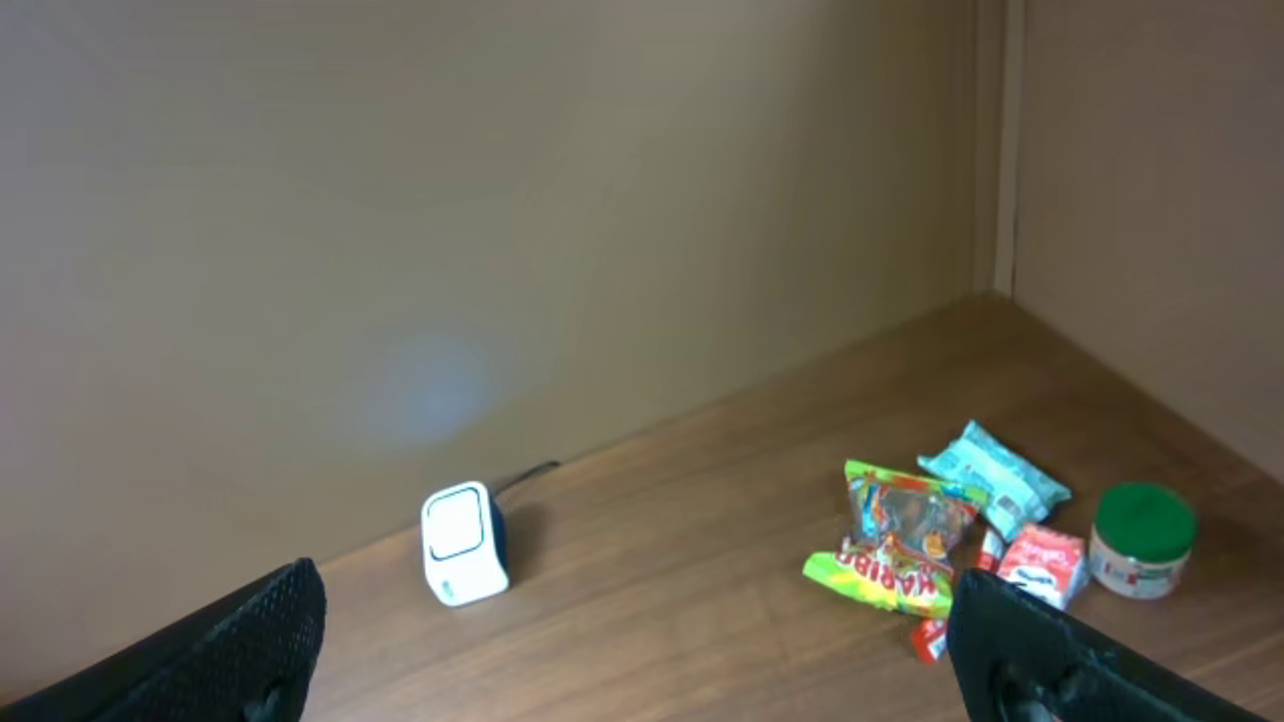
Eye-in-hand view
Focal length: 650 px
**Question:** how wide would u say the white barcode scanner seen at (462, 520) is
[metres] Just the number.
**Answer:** 0.095

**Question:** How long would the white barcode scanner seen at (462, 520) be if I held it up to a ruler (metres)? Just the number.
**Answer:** 0.141

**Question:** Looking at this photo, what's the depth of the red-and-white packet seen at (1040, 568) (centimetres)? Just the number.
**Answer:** 57.0

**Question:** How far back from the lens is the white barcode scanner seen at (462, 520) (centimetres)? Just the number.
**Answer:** 78.9

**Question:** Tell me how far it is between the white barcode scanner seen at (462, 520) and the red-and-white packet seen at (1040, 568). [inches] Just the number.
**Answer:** 24.0

